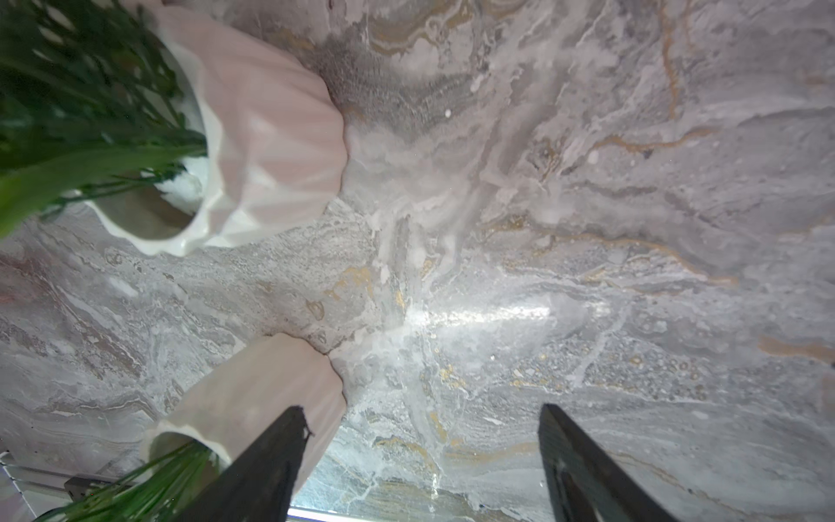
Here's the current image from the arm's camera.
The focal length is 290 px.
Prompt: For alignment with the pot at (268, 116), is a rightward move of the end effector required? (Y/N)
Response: N

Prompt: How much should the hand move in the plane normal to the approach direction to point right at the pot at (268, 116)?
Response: 5.8 centimeters to the left; 8.2 centimeters up

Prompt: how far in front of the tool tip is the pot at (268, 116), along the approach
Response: 5.9 centimeters

